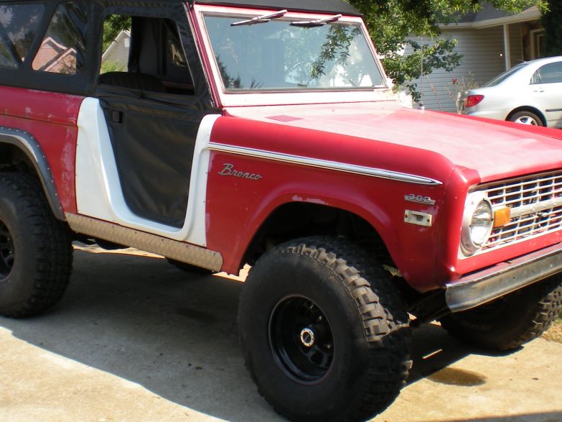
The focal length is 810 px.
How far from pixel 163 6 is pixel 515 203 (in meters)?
2.28

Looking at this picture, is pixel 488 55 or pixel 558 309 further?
pixel 488 55

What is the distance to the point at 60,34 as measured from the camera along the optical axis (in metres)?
5.28

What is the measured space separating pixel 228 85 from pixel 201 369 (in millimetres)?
1637

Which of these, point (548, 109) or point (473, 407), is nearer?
point (473, 407)

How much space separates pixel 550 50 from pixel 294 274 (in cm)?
1378

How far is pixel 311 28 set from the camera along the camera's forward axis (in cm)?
513

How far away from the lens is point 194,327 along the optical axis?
5.50m

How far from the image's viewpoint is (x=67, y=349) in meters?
5.00

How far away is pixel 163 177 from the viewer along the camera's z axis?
15.2ft

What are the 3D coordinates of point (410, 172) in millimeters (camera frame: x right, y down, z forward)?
(558, -168, 3499)

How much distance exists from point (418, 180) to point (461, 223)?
0.26 m

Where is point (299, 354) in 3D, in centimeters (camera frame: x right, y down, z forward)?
(9, 71, 404)

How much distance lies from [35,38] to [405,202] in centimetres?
311

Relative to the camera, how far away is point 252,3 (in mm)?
4832

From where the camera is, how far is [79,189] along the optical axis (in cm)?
499

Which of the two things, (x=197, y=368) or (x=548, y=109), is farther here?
(x=548, y=109)

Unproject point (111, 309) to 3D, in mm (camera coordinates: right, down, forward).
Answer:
(-1229, 712, 5882)

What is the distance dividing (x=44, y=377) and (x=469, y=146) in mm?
2622

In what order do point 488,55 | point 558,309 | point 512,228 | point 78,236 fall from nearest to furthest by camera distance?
point 512,228 < point 558,309 < point 78,236 < point 488,55

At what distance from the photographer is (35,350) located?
4.96 metres

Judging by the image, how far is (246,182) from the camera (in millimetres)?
4121

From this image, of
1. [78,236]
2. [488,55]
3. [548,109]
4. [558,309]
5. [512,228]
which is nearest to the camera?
[512,228]
